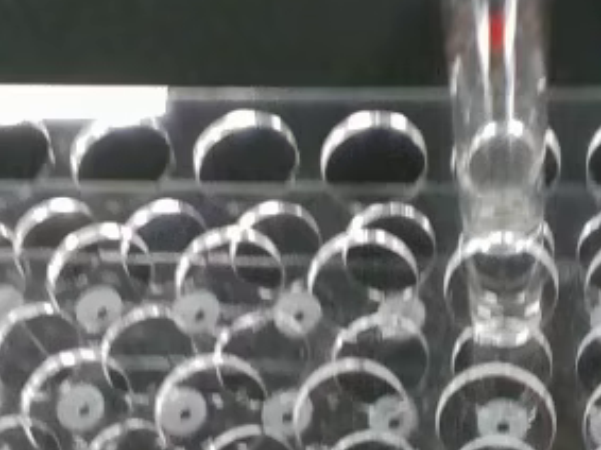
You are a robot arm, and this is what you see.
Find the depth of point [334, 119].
241 millimeters, roughly.

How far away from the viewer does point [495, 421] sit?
Roughly 270 millimeters from the viewpoint.

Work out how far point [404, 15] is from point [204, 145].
About 107 millimeters apart.

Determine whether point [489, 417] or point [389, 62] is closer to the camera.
Point [489, 417] sits closer.

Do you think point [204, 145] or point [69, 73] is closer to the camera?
That's point [204, 145].

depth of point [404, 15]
About 334 millimeters.

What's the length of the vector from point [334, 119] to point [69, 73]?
Around 121 millimeters.

